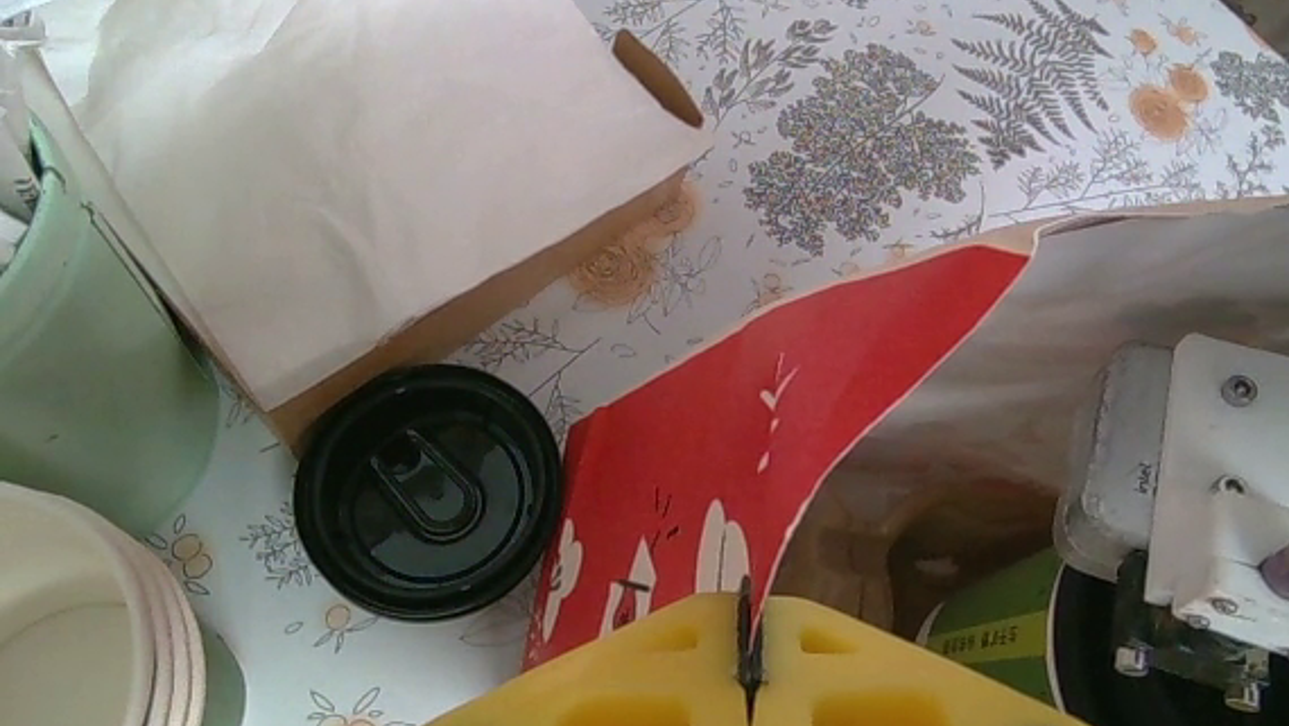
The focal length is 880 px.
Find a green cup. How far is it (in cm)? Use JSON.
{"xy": [996, 618], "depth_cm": 25.6}
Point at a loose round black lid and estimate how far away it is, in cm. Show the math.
Position in the image: (426, 489)
Edges: (427, 367), (427, 620)
Apparent span = 620 - 367 = 253 px
Physical span ≈ 9.0 cm
Depth = focal length · physical span / apparent span = 880 · 9.0 / 253 = 31.3 cm
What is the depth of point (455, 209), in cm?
33.4
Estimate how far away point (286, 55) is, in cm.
35.3
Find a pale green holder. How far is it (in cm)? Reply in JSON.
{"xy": [80, 342], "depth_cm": 22.3}
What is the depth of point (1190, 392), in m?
0.15
